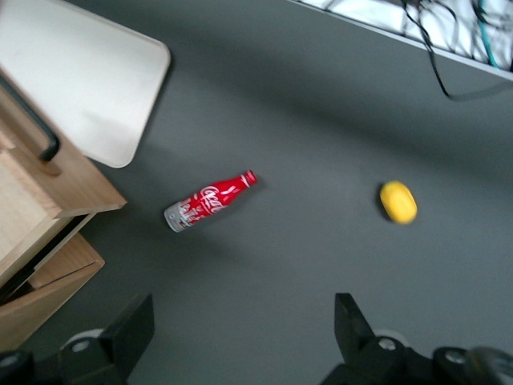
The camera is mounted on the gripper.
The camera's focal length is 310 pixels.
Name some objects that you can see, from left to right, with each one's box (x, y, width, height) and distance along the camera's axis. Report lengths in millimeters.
white rectangular tray: [0, 0, 171, 168], 638 mm
red coca-cola bottle: [164, 171, 93, 62], 595 mm
yellow lemon: [380, 180, 38, 45], 589 mm

